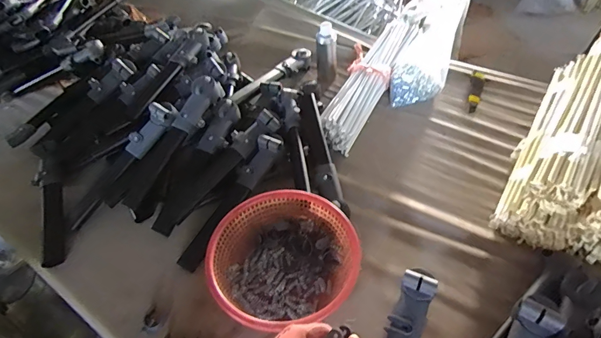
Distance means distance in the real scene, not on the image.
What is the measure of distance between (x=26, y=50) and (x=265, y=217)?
3.762 feet

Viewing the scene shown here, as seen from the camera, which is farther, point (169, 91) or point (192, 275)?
point (169, 91)

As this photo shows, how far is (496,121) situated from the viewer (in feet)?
3.538

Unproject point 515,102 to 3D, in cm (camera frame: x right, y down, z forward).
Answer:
(64.4, -19.9, 111.1)

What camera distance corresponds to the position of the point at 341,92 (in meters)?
1.111

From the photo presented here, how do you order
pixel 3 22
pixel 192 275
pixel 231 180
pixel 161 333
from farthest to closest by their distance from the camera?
pixel 3 22, pixel 231 180, pixel 192 275, pixel 161 333

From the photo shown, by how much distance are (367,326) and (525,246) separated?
38.8 cm

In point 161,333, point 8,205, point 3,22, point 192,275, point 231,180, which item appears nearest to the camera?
point 161,333

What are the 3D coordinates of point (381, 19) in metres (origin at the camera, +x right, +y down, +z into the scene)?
(0.435, -0.811, 2.007)

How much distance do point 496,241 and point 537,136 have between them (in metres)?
0.308

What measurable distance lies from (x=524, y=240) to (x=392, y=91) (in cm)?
56.2

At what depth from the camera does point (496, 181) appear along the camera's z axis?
3.046 feet

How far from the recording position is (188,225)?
881 millimetres

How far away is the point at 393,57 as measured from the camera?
1233 mm

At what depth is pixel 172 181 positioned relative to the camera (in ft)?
3.122

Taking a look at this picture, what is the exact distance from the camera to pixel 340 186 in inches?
35.04

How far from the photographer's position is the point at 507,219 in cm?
78.9

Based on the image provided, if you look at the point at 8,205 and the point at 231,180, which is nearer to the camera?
the point at 231,180

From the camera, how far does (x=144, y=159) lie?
0.955 meters

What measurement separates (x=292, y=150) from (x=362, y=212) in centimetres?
24.5

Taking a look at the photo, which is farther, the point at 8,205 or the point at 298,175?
the point at 8,205

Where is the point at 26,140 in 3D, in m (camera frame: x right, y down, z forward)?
(-0.832, -0.088, 1.128)

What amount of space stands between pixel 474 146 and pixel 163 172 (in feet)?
2.741
